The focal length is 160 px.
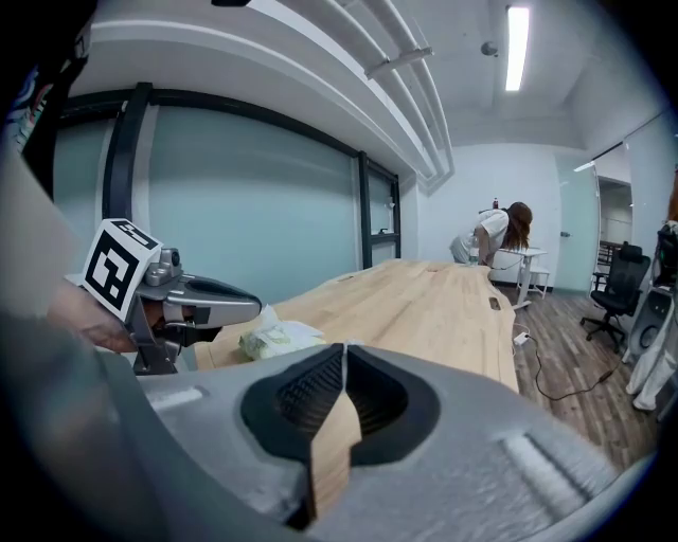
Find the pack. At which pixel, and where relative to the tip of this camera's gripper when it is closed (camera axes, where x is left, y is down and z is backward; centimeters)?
(279, 340), offset (10.7, 8.0, -15.5)

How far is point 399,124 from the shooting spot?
106.1 centimetres

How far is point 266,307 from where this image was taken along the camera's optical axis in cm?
28.1

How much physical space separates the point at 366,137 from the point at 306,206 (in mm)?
724

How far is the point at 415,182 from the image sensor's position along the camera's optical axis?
1726 mm

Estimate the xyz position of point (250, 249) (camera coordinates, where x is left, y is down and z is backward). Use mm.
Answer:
(490, -91, -784)

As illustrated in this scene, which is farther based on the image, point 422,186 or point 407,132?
point 422,186

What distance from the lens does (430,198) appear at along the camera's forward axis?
2.291m

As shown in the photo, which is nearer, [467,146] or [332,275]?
[332,275]

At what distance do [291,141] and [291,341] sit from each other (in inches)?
44.43

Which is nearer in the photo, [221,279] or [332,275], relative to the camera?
[221,279]

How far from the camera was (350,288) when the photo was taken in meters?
0.682

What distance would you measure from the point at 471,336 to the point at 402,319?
0.595 ft

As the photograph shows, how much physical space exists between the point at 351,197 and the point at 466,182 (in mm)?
2003

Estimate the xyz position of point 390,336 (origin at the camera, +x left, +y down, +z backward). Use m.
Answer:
(-0.111, 0.162, -0.346)

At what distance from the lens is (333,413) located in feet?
0.596

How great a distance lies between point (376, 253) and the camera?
1731 millimetres

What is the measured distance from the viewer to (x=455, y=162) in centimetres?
192.6
